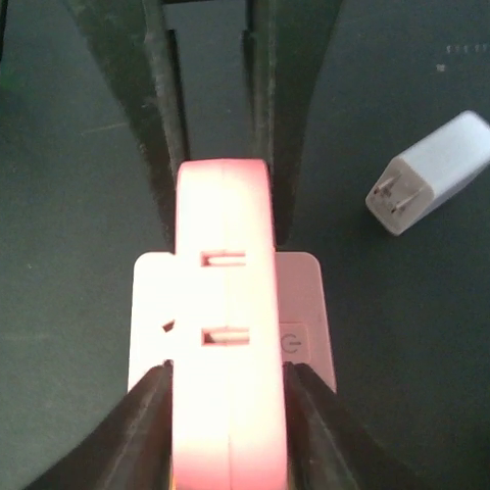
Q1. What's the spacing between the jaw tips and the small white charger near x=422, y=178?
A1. The gap from the gripper tips to the small white charger near x=422, y=178 is around 5.8 in.

